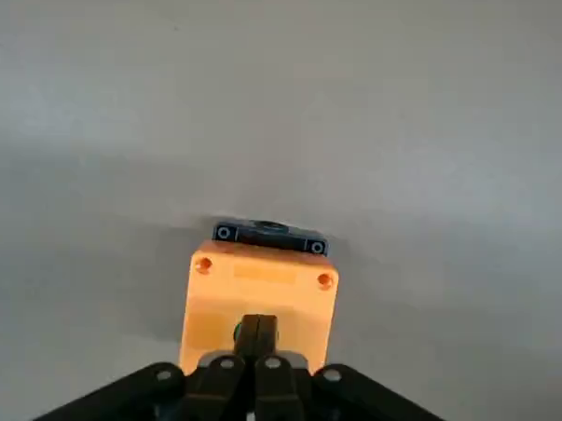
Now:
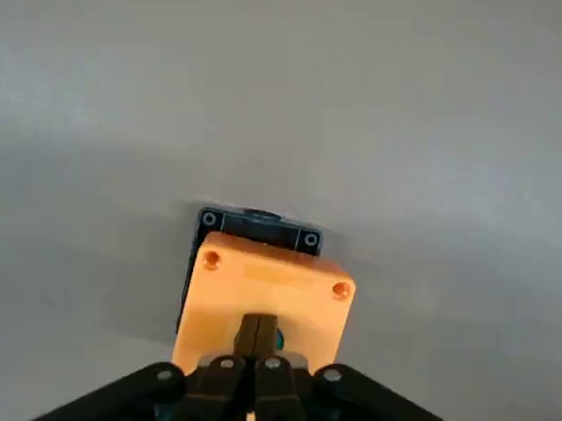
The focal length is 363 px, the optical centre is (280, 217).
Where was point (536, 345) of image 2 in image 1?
[531, 334]
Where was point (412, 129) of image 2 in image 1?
[406, 139]
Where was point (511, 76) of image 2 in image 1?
[496, 85]
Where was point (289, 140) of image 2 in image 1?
[292, 154]
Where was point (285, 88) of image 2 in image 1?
[287, 105]
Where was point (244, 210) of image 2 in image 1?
[256, 223]
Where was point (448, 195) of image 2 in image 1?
[443, 198]
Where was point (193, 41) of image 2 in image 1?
[199, 66]
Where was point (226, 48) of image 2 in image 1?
[230, 72]
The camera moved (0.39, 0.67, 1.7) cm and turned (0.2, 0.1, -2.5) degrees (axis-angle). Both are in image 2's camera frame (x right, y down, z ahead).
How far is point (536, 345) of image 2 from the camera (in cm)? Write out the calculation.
In image 1: (531, 334)
Lens distortion: small
Without the rotation = (531, 334) rotated by (-0.2, -0.1, 2.5) degrees = (525, 346)
Parallax in x = 525 - 536 = -11 px
Pixels from centre = 525 - 280 = 245 px
Depth = (focal length * move right - pixels from centre * move ahead) / parallax = (363 * 0.39 - 245 * 1.7) / (-11) = (141.57 - 416.5) / (-11) = -274.93 / (-11) = 25.0 cm
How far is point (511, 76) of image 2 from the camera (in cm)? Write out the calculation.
In image 1: (496, 85)
Lens distortion: small
Without the rotation = (496, 85) rotated by (-0.2, -0.1, 2.5) degrees = (500, 96)
Parallax in y = 96 - 76 = 20 px
Pixels from centre = 96 - 217 = -121 px
Depth = (focal length * move down - pixels from centre * move ahead) / parallax = (363 * 0.67 - (-121) * 1.7) / 20 = (243.21 - (-205.7)) / 20 = 448.91 / 20 = 22.4 cm
